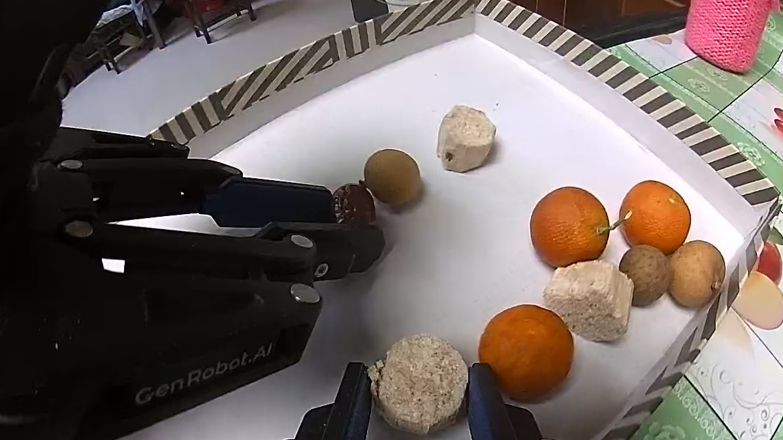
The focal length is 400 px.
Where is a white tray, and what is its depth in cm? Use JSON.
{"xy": [461, 259], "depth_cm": 15.8}
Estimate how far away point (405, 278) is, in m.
0.155
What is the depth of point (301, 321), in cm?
8.5
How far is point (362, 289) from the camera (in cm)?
15.5
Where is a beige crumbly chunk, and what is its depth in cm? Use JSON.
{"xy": [421, 380], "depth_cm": 11.3}
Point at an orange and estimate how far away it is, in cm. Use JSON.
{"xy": [526, 345], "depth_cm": 11.6}
